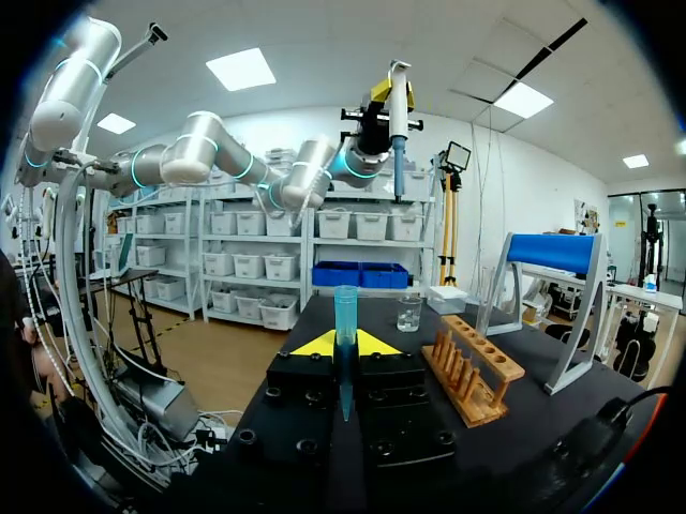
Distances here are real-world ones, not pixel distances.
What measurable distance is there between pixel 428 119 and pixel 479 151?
0.81 metres

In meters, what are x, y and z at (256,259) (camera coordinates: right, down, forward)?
(-0.864, 0.093, 2.031)

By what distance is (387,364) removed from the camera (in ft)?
0.31

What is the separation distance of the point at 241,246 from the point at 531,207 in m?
4.01

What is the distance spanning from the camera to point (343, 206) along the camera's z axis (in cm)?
237.4

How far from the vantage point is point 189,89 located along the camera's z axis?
1609mm

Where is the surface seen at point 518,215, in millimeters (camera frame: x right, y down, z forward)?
(2399, -480, 2496)

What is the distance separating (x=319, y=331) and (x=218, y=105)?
3.05m

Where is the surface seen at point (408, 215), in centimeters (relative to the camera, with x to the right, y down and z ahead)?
(52.3, -29.2, 187.3)

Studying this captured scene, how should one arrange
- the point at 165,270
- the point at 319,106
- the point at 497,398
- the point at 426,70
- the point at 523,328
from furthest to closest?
the point at 319,106
the point at 165,270
the point at 426,70
the point at 523,328
the point at 497,398

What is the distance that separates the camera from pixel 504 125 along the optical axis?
222.5 cm

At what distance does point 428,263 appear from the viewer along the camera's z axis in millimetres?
2389

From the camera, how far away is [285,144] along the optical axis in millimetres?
2466

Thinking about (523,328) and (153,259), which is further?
(153,259)

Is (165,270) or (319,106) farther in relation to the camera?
(319,106)

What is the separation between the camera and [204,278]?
6.617 feet

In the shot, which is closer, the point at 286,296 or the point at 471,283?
the point at 286,296

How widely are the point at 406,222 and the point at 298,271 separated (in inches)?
46.18

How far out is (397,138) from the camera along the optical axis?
0.859 feet

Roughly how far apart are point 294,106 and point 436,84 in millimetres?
1742

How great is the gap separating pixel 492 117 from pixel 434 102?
0.86 m

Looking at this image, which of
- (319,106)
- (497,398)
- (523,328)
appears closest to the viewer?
(497,398)

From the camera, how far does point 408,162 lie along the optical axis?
96.67 inches
